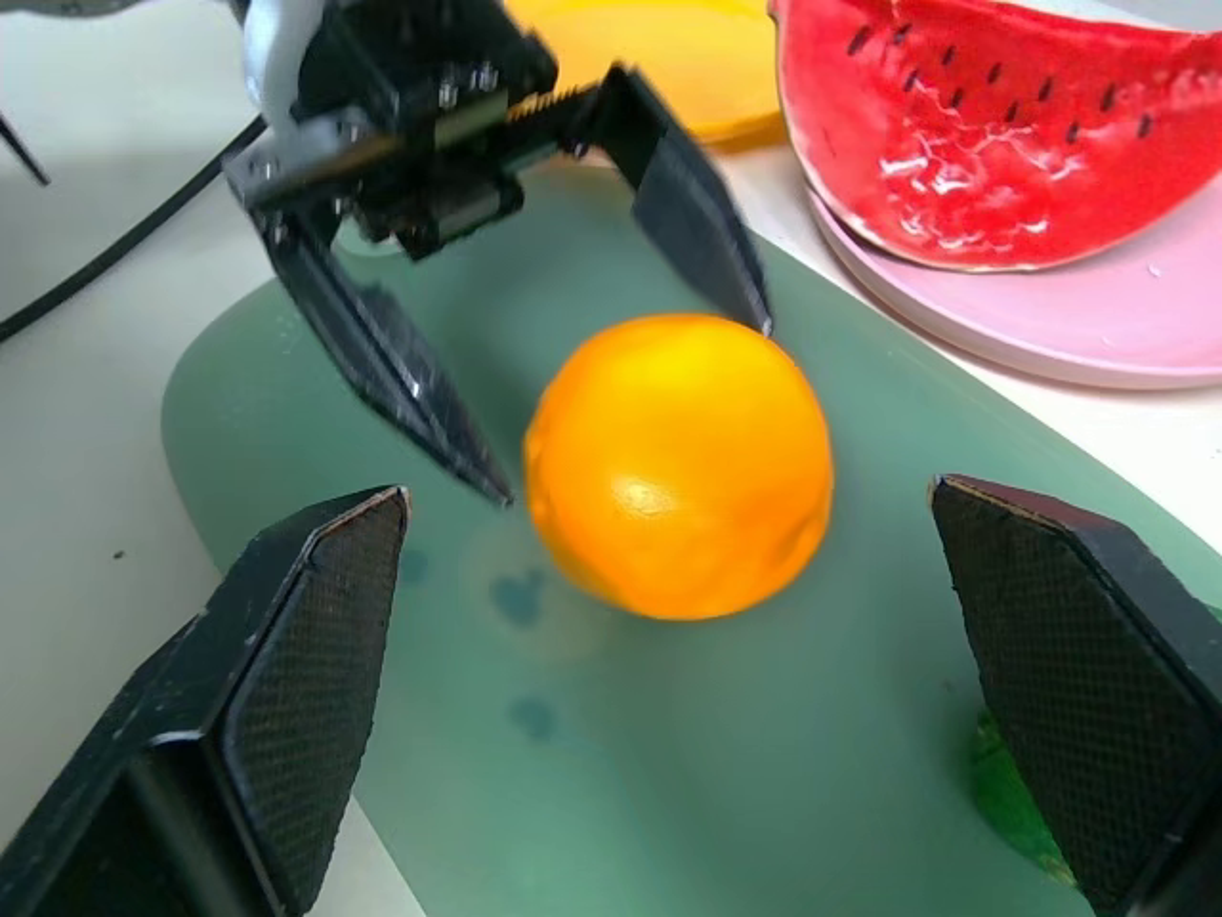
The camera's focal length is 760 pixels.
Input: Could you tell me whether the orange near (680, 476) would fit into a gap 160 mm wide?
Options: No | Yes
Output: Yes
